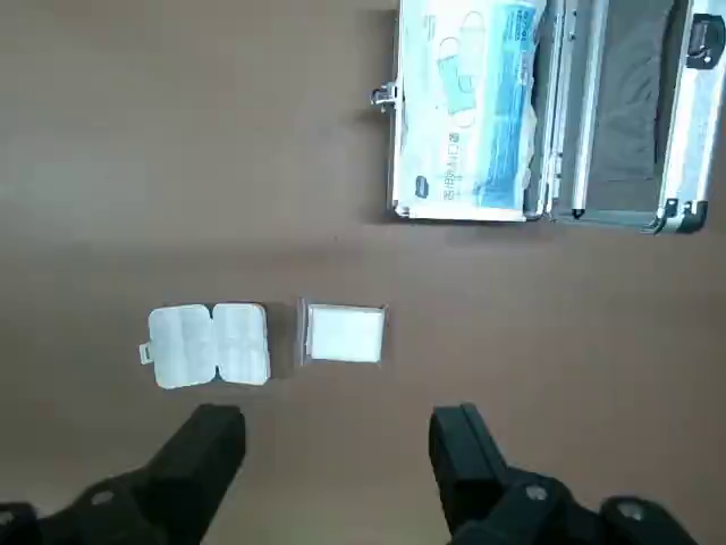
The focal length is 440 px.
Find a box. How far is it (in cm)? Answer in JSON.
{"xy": [343, 334], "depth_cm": 57.8}
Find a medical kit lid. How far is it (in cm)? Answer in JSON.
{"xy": [635, 114], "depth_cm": 36.3}
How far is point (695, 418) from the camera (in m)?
0.629
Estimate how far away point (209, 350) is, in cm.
59.0
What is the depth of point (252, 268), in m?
0.586
